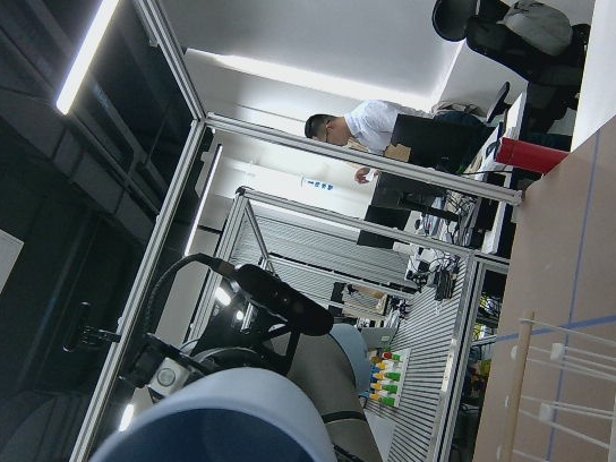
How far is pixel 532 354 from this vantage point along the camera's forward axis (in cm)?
107.5

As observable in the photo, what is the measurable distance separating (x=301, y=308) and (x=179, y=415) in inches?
7.98

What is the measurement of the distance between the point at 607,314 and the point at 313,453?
82.1cm

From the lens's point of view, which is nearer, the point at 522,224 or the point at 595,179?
the point at 595,179

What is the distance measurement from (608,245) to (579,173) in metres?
0.254

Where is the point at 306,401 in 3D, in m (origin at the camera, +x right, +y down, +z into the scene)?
(-0.001, 0.065, 0.200)

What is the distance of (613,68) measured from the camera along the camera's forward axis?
1.255 meters

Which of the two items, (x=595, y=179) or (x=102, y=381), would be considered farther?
(x=102, y=381)

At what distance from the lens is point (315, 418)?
187 mm

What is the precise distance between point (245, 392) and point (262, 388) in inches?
0.42

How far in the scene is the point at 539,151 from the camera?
126.9cm

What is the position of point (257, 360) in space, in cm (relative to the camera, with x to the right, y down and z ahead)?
(-3.9, 9.9, 39.8)

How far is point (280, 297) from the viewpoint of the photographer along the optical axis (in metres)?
0.407

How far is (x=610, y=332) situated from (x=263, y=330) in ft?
2.072

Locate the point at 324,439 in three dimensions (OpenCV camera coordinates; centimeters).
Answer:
(0.5, 6.8, 17.1)

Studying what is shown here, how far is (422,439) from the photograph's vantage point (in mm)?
1899

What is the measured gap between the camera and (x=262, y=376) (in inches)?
7.73

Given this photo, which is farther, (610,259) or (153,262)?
(153,262)

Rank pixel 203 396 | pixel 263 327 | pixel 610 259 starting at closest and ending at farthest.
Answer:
pixel 203 396, pixel 263 327, pixel 610 259

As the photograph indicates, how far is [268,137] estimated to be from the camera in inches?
58.62

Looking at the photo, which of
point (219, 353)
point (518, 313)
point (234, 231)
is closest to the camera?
point (219, 353)

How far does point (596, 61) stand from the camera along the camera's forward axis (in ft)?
4.509

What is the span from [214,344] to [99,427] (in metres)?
1.068
